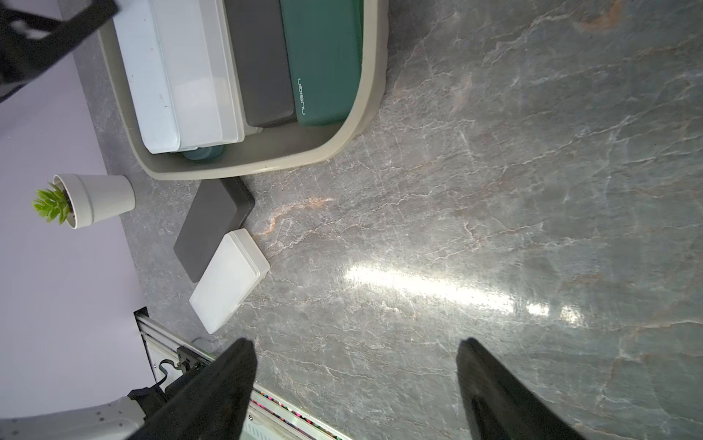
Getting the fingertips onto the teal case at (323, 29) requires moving 0.9 inches to the left, 4.8 inches up and 6.3 inches forward.
